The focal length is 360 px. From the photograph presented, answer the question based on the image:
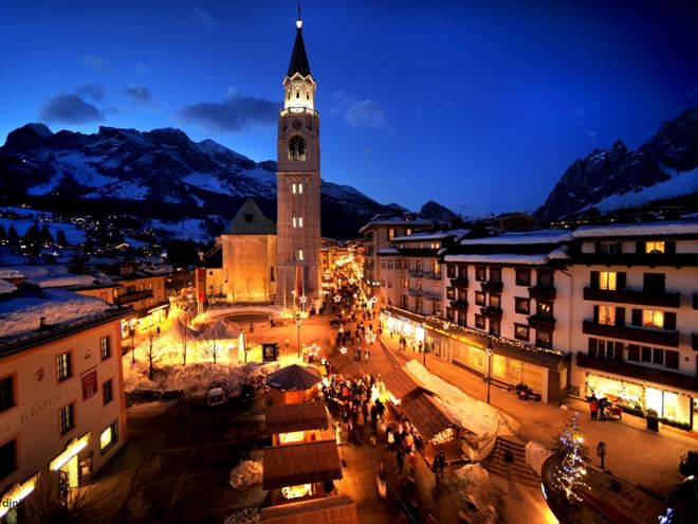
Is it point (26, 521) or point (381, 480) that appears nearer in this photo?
point (26, 521)

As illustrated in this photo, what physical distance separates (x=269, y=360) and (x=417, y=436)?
56.5ft

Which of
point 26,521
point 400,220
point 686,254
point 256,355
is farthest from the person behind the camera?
point 400,220

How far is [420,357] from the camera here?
35094 mm

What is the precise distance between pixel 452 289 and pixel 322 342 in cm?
1627

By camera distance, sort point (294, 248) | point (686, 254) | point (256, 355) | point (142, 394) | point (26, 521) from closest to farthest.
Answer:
point (26, 521) < point (686, 254) < point (142, 394) < point (256, 355) < point (294, 248)

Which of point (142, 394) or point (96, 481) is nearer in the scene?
point (96, 481)

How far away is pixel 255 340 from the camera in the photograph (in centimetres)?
4188

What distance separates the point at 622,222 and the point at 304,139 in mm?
52003

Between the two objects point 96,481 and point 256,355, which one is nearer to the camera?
point 96,481

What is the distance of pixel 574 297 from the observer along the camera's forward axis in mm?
23538

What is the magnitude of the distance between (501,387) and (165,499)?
2222 centimetres

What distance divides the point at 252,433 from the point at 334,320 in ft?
95.8

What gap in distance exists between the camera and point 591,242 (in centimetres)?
2288

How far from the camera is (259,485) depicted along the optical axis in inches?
624

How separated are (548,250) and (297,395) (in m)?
19.8

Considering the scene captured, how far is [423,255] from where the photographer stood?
1520 inches

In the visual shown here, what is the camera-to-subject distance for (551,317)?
80.4 feet

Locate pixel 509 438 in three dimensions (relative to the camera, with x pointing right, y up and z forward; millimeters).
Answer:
(8489, -9377, 19071)

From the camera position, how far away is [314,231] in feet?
209

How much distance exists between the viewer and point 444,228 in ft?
149

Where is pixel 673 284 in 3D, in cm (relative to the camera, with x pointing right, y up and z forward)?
(1784, -122, 1995)

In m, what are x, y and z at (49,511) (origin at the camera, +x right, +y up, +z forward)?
(-9.94, -8.27, 11.64)
